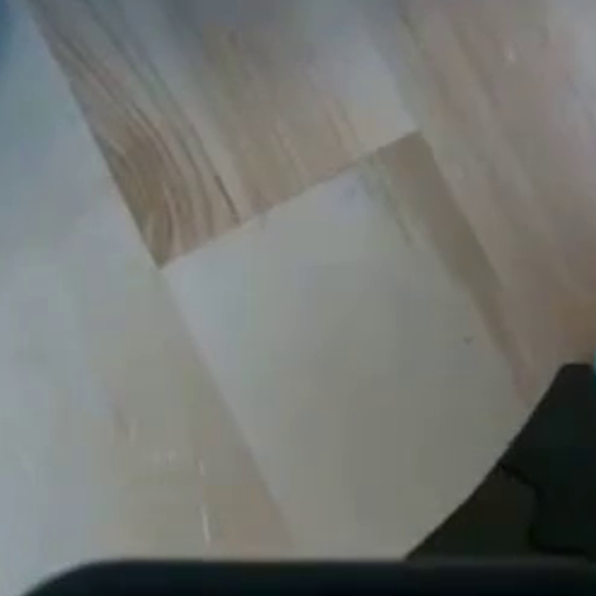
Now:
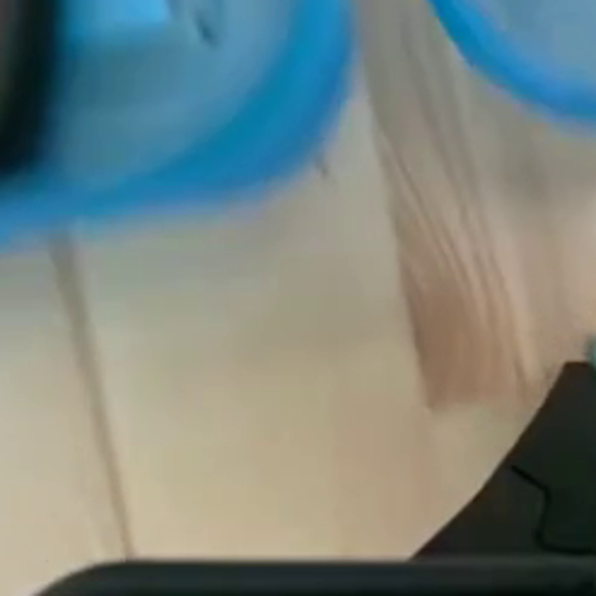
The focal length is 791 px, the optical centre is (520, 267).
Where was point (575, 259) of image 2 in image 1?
[255, 88]
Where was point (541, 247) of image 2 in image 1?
[220, 86]
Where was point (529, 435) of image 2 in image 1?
on the gripper
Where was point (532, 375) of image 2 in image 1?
[244, 207]
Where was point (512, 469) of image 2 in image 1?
on the gripper
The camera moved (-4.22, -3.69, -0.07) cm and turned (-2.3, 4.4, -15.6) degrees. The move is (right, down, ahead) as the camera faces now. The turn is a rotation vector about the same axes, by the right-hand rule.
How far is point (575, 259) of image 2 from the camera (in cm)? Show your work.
Match in image 1: (255, 88)
Lens distortion: small
With the camera's turn undone = (255, 88) rotated by (2.3, -4.4, 15.6) degrees = (248, -27)
Shift in x = 248 - 575 = -327 px
Pixels from centre = 248 - 520 = -272 px
Depth = (focal length · move right - pixels from centre · move ahead) / shift = (791 · (-4.22) - (-272) · (-0.07)) / (-327) = (-3338.02 - 19.04) / (-327) = -3357.06 / (-327) = 10.3 cm
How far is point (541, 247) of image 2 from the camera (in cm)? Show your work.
Match in image 1: (220, 86)
Lens distortion: small
With the camera's turn undone = (220, 86) rotated by (2.3, -4.4, 15.6) degrees = (213, -39)
Shift in x = 213 - 541 = -328 px
Pixels from centre = 213 - 520 = -307 px
Depth = (focal length · move right - pixels from centre · move ahead) / shift = (791 · (-4.22) - (-307) · (-0.07)) / (-328) = (-3338.02 - 21.49) / (-328) = -3359.51 / (-328) = 10.2 cm
